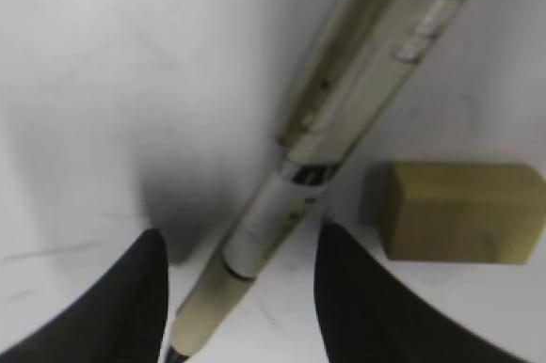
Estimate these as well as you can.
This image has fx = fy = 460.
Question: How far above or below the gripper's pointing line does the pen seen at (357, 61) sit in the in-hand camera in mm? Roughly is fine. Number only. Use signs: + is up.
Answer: +55

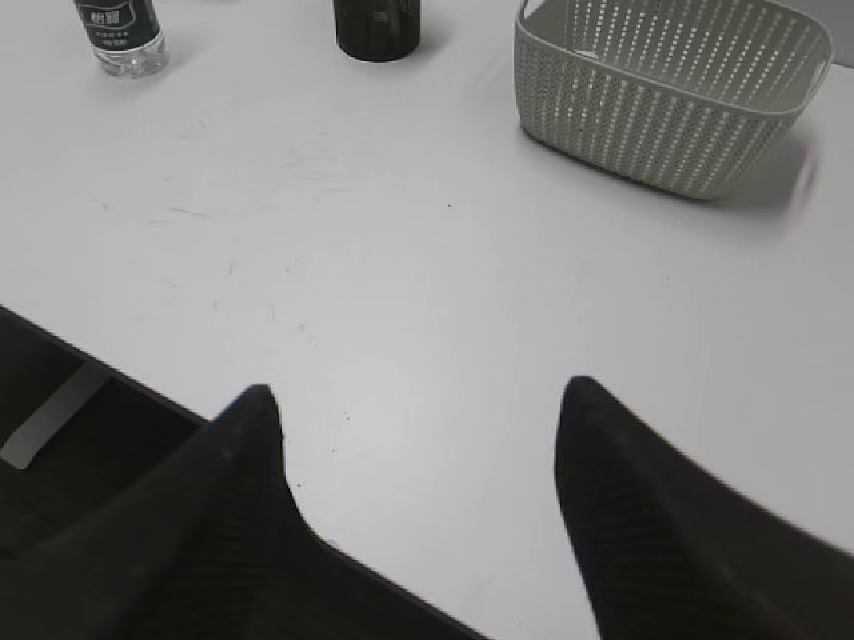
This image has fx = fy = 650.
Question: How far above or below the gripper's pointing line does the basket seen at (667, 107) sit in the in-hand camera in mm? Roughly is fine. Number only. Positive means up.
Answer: +7

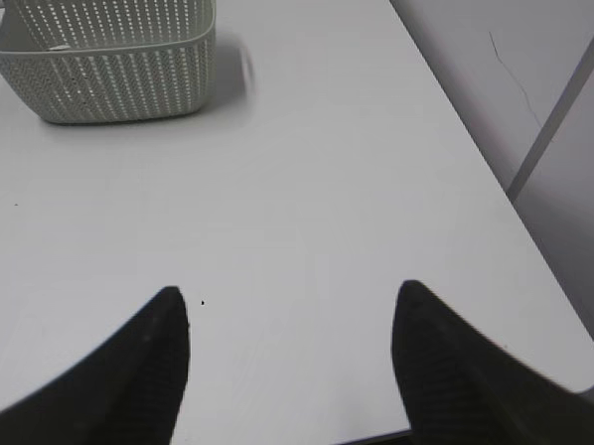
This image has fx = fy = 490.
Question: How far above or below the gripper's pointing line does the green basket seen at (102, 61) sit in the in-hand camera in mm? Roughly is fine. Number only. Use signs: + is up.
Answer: +23

